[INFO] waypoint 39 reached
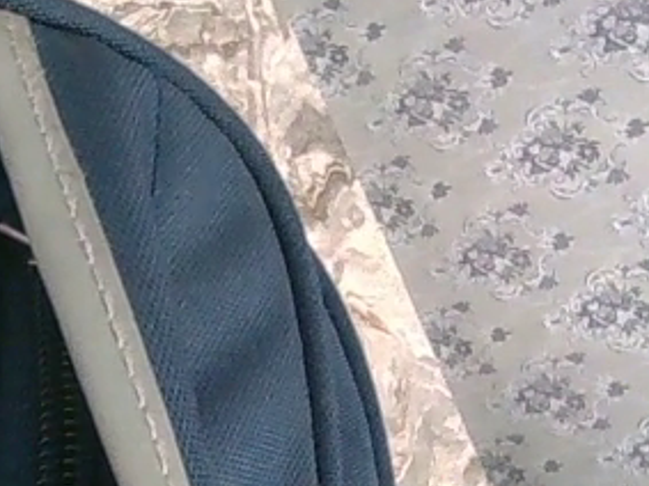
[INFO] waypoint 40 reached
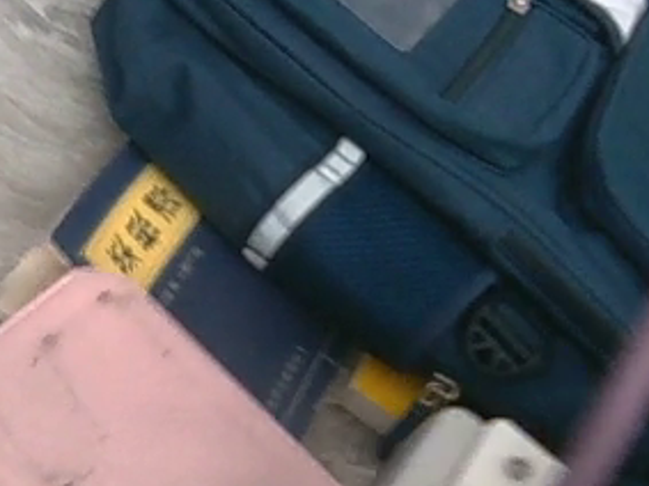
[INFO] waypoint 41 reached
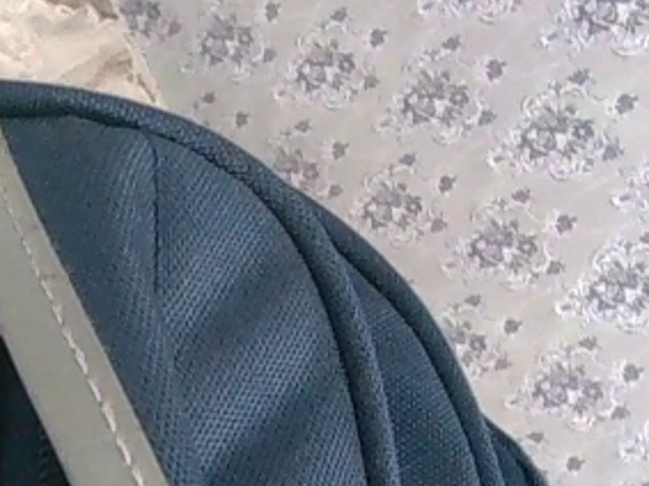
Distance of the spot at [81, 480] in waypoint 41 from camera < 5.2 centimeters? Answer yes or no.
no
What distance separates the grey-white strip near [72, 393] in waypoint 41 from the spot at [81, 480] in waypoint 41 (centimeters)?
0.8 centimeters
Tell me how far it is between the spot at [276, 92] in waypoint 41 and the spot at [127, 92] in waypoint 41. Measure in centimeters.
12.6 centimeters
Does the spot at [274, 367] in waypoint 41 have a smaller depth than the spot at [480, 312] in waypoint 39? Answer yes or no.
yes
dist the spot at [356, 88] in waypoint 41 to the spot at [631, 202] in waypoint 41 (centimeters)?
20.8 centimeters
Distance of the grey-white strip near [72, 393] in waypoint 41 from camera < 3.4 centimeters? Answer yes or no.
no
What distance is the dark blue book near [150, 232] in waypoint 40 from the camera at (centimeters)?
37.7 centimeters
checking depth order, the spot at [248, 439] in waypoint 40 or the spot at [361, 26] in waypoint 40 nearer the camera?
the spot at [248, 439] in waypoint 40
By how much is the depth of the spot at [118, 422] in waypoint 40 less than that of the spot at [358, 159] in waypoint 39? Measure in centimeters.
38.2 centimeters
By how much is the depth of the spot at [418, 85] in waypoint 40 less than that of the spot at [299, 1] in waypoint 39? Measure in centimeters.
26.1 centimeters
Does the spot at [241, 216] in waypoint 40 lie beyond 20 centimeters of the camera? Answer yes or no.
yes
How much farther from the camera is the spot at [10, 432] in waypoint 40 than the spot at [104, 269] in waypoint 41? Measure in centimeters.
16.8 centimeters
